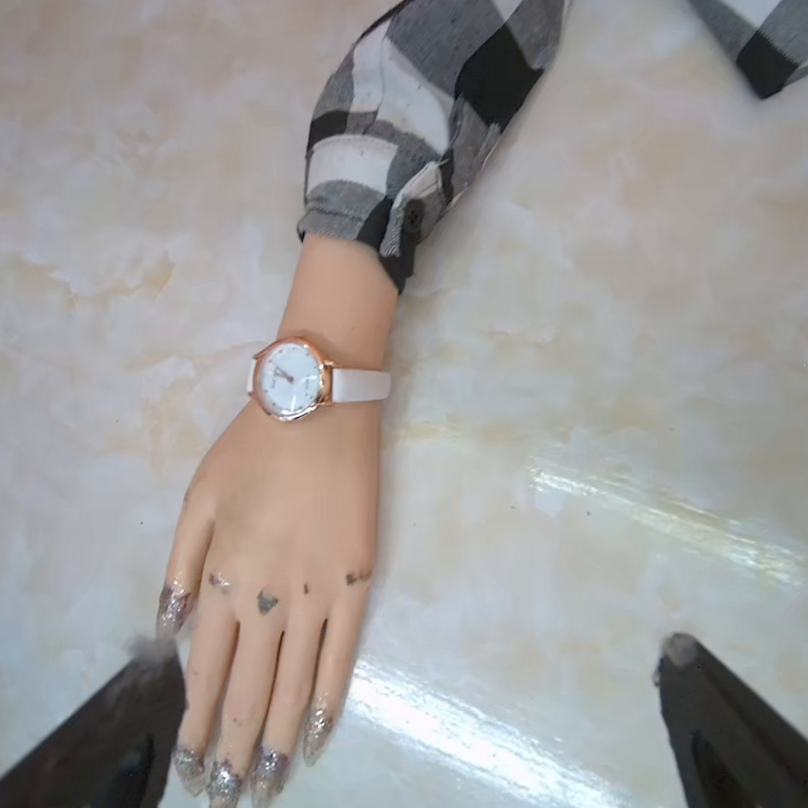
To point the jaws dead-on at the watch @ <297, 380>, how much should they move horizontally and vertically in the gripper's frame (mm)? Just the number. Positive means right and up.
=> -44, +2
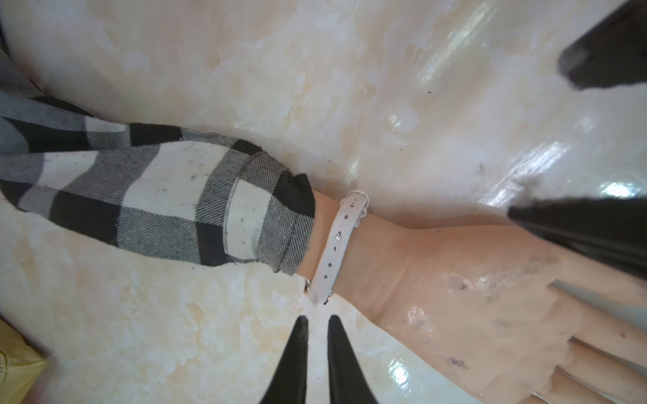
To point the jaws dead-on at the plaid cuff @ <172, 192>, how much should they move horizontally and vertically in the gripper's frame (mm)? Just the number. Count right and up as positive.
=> -77, +38
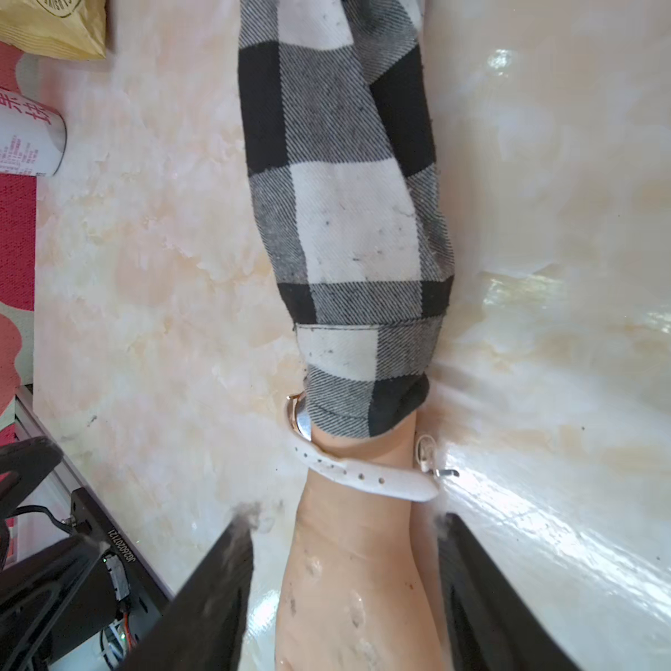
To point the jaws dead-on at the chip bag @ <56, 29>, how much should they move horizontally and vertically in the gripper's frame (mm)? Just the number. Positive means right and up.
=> -224, +154
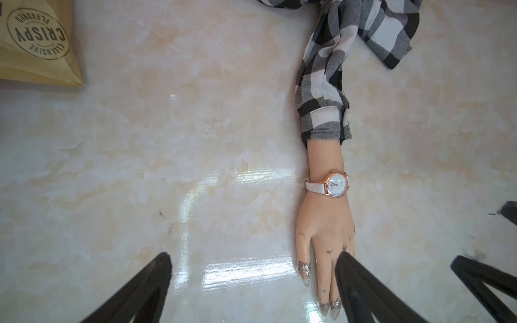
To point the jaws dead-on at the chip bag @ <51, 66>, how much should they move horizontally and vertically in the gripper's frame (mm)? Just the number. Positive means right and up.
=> -234, +83
